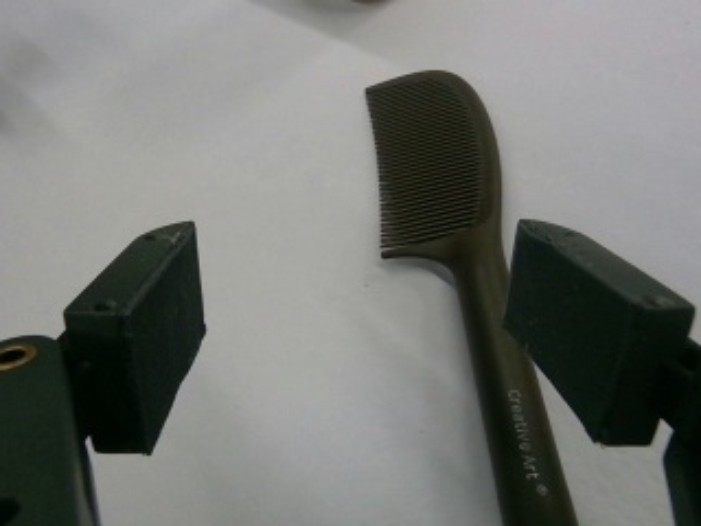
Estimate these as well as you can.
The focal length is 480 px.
- The spot at 320,31 or the comb seen at 472,253, farther from camera?
- the spot at 320,31
- I'd like the distance from the camera to the spot at 125,395. In metres, please.
- 0.07 meters
- How far is the spot at 406,237 away from the comb seen at 472,253? In metres, please.
- 0.03 meters
